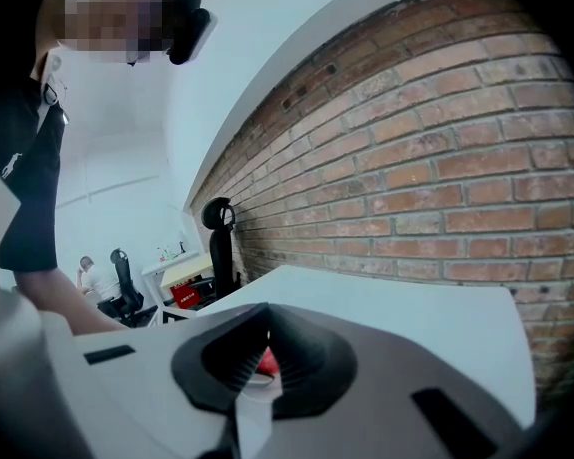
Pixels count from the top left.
The point at (262, 107) is more remote from the camera than the point at (234, 105) by 86 mm.
The point at (266, 251) lies at roughly 797 mm from the camera.
The depth of the point at (178, 274) is 1037 mm.
The distance from the camera to the point at (274, 299) comes out to 454 mm.
Between the point at (219, 132) and the point at (182, 145), the one that lies farther from the camera is the point at (182, 145).
Going straight from the point at (219, 132) to the point at (274, 299) covers 697 mm.
